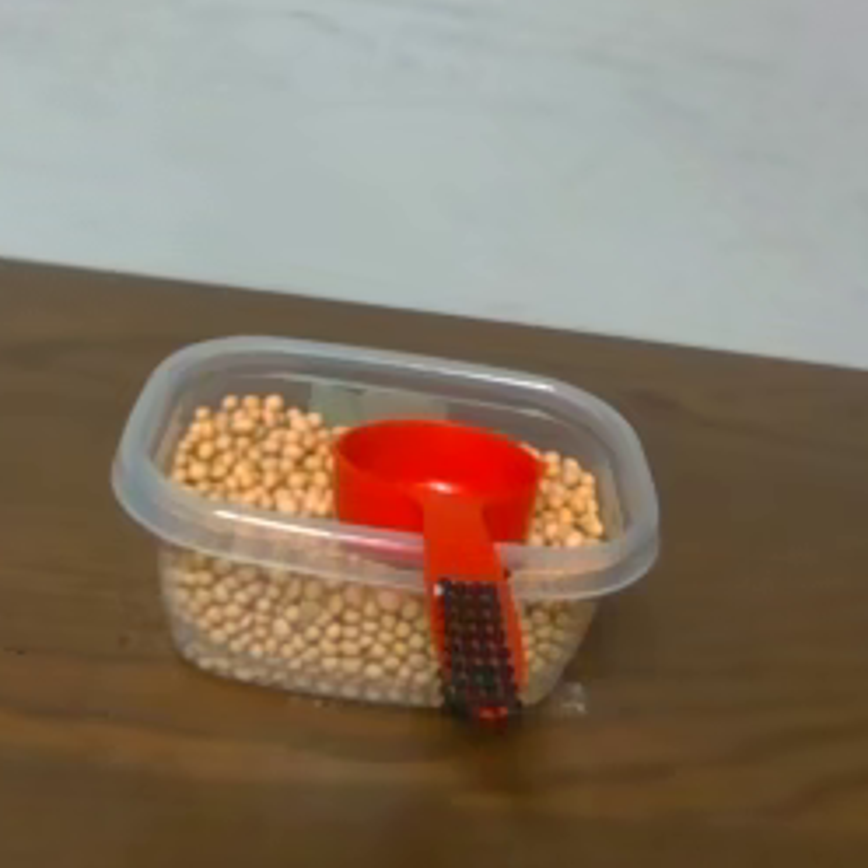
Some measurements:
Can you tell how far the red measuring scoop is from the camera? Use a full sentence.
The z-distance from the camera to the red measuring scoop is 35.1 centimetres.
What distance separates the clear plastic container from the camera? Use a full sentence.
The picture puts the clear plastic container at a depth of 31.5 centimetres.
